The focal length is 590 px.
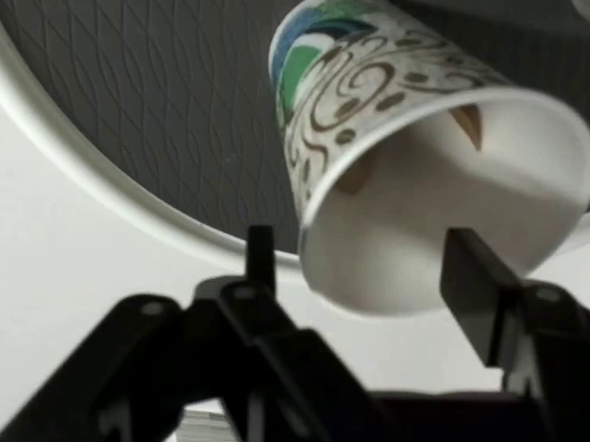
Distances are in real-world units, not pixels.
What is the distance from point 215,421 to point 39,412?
1.350ft

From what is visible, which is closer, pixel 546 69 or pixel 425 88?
pixel 425 88

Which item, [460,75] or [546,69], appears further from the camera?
[546,69]

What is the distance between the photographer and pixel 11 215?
296mm

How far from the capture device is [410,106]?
5.72 inches

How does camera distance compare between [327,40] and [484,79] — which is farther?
[327,40]

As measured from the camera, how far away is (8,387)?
1.287 ft

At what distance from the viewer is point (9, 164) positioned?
0.275m

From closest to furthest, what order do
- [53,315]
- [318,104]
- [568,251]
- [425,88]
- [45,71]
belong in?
[425,88], [318,104], [45,71], [53,315], [568,251]

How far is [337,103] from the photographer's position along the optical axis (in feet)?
0.548

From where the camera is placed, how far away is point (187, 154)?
277mm

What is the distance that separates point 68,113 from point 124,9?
0.054 m

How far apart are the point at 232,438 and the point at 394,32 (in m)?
0.380

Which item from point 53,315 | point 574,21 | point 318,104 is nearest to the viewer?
point 318,104

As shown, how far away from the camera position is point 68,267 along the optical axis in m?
0.329

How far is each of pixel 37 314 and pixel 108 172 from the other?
0.134 m

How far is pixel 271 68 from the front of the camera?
0.245 metres

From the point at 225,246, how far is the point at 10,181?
0.115 meters

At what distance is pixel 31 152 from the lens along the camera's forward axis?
27.3 centimetres

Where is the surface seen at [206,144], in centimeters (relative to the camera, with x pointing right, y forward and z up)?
(-4.2, 27.6, 3.7)

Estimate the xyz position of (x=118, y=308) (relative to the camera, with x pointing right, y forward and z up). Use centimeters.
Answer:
(-3.6, 11.6, -1.8)

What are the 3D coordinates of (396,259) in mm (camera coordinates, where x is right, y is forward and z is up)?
(34, 203, -13)

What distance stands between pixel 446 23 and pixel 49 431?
236 mm
